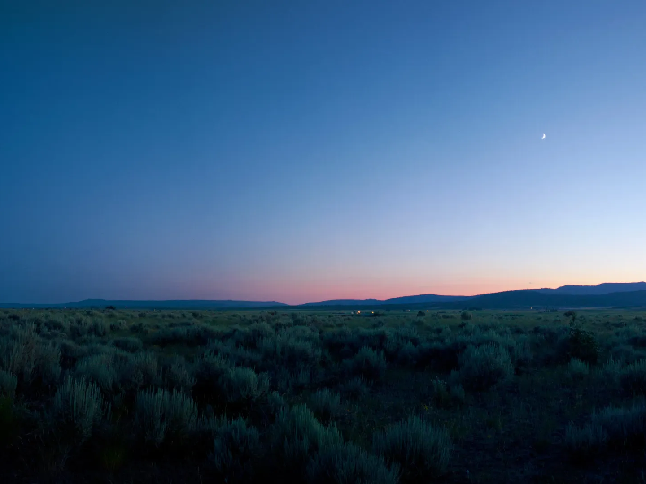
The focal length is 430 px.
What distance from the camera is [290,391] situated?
9076 mm

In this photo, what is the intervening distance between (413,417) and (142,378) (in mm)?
4796

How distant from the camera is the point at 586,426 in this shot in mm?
5873

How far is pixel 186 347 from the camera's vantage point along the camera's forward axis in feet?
51.7

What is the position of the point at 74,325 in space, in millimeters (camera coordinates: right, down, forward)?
(-10710, 3659, 19726)

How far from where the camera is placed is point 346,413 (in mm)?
7612

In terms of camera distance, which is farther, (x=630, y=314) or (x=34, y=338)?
(x=630, y=314)

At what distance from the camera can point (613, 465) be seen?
16.9ft

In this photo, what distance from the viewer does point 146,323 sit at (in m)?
25.4

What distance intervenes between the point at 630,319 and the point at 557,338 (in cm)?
2590

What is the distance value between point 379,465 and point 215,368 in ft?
15.9

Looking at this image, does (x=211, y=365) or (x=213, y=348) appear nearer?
(x=211, y=365)

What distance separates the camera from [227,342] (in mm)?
14231

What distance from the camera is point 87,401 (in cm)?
610

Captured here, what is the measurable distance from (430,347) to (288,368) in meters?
4.49

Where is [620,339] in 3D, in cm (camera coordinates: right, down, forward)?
(1219, 401, 1687)

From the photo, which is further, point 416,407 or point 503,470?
point 416,407

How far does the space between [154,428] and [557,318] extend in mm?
42325

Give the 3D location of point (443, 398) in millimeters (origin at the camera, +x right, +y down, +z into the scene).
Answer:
(2426, 3133, 8488)

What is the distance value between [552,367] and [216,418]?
964 centimetres

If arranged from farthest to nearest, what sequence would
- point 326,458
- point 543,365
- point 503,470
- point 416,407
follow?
point 543,365, point 416,407, point 503,470, point 326,458

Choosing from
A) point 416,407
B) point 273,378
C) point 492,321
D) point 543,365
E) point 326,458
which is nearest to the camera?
point 326,458

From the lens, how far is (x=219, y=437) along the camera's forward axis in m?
5.58
